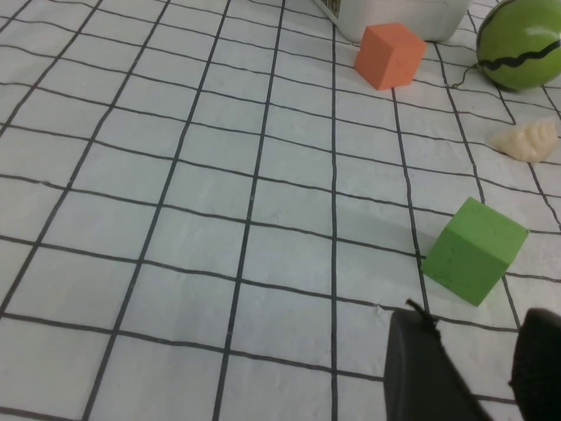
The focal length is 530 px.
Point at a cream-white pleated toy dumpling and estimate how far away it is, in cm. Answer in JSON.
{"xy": [529, 140], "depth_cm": 38.1}
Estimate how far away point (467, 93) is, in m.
0.442
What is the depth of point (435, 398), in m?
0.085
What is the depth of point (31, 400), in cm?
20.3
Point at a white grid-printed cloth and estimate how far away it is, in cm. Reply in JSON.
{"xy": [173, 202], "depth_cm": 29.0}
